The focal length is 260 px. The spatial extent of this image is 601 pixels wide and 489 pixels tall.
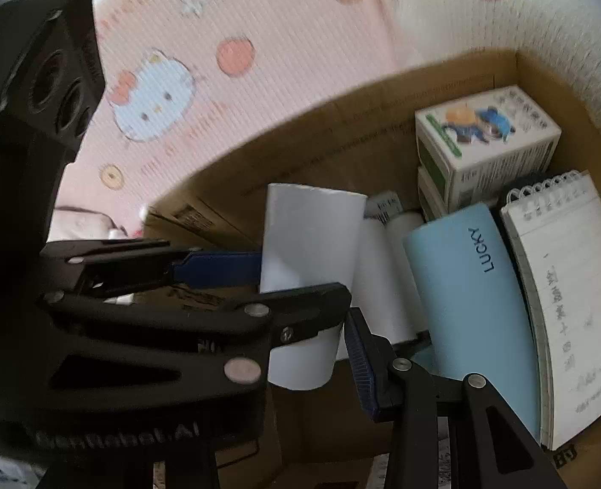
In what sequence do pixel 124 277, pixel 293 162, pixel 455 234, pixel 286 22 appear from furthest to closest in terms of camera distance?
pixel 286 22, pixel 293 162, pixel 455 234, pixel 124 277

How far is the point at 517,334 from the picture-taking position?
3.58 inches

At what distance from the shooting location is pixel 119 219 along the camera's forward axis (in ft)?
1.654

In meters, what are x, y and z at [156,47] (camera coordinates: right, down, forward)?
(-0.229, -0.314, 0.285)

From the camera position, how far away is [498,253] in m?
0.107

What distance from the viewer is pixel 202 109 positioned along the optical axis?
38.2 centimetres

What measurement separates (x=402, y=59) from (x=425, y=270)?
1.121 ft

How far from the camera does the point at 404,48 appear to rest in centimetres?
27.9

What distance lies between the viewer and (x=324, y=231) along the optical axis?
10.2 cm

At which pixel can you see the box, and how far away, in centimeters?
[341, 128], 13.4 centimeters

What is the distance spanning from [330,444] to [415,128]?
271mm

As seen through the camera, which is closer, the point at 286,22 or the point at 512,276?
the point at 512,276

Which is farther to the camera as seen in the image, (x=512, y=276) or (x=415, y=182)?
(x=415, y=182)

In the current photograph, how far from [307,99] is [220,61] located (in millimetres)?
156

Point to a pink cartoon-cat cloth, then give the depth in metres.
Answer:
(213, 43), 0.305 metres

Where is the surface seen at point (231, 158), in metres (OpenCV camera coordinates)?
(-0.039, -0.049, 0.141)

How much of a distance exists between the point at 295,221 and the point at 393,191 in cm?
10.5

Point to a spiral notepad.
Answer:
(567,290)

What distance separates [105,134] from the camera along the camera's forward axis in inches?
14.58

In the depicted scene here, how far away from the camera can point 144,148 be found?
1.341ft
